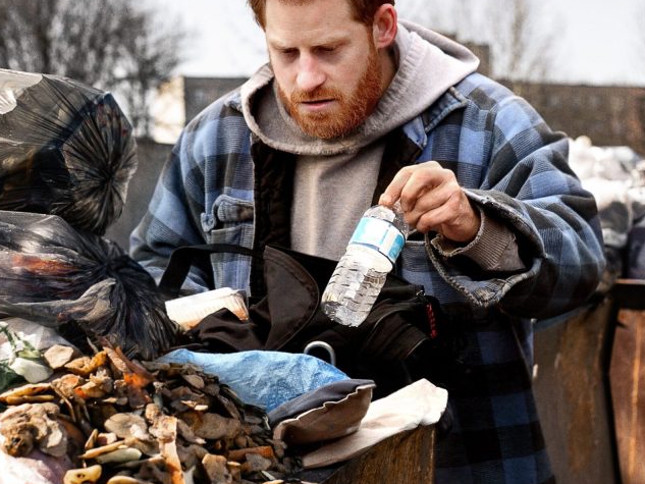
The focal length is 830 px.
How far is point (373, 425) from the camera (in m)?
1.520
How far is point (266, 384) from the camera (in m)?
1.542
